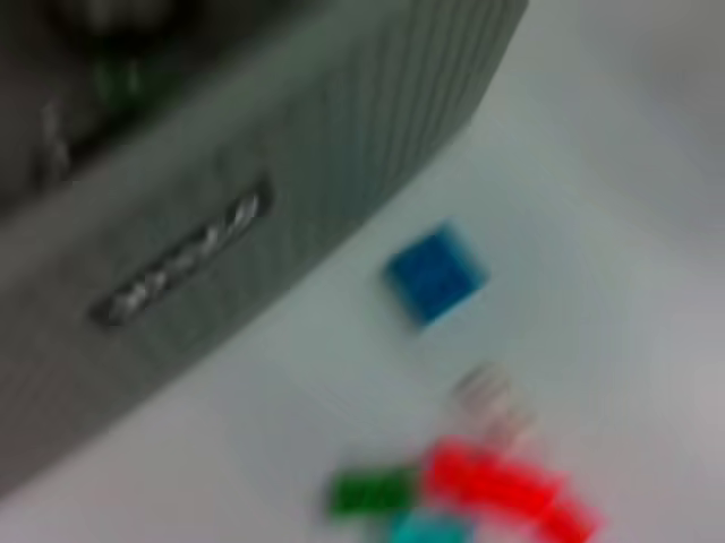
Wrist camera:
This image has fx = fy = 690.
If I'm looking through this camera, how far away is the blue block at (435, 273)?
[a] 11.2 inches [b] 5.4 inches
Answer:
a
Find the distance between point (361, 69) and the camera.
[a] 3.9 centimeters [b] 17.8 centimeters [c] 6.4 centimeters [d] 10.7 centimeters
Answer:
b
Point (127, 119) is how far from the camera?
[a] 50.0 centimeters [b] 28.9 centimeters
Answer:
b
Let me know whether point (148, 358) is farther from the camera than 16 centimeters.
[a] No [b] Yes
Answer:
b
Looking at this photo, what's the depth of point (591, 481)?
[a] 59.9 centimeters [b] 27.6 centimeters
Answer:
b
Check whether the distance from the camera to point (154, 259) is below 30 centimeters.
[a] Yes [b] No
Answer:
a
